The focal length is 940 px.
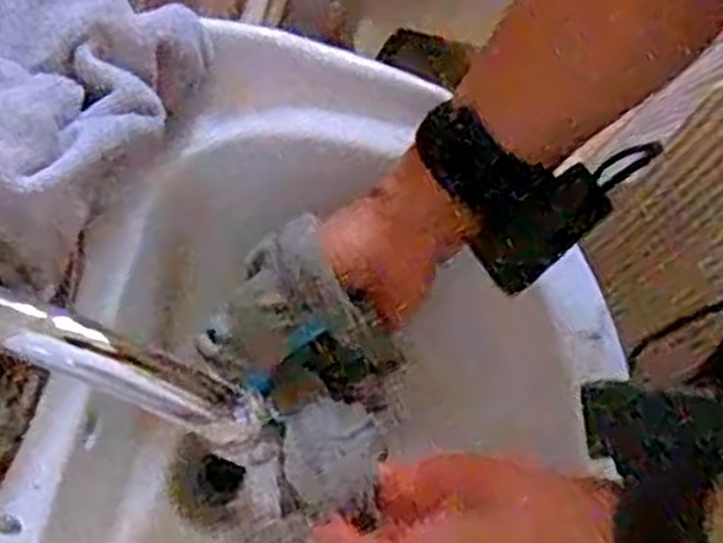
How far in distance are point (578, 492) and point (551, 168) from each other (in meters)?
0.16

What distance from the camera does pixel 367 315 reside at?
20.16 inches

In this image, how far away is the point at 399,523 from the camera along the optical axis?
46.9cm

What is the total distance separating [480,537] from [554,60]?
9.28 inches

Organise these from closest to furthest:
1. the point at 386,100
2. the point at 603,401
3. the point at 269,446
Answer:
1. the point at 603,401
2. the point at 269,446
3. the point at 386,100

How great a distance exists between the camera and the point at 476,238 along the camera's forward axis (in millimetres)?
497

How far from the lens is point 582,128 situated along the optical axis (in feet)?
1.58

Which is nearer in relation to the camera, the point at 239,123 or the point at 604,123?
the point at 604,123

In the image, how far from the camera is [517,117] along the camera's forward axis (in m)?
0.49

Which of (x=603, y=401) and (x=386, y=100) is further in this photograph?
(x=386, y=100)

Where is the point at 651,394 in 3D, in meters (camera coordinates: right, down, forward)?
(0.131, 0.055, 0.437)

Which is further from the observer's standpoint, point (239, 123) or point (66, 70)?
point (239, 123)

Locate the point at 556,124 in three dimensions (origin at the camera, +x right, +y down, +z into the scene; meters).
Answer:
(0.100, -0.076, 0.483)

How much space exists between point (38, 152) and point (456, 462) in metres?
0.25

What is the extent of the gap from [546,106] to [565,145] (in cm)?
2.2

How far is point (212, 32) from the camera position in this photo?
1.745ft

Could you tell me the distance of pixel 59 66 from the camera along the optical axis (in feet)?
1.48

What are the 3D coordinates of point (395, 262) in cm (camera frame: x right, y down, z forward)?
(1.8, -0.6, 50.6)

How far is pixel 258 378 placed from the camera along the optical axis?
1.675 feet

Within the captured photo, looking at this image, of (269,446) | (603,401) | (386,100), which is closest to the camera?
(603,401)

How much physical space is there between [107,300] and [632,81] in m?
0.31

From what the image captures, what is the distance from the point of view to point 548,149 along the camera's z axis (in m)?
0.49

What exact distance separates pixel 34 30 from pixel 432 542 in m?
0.32
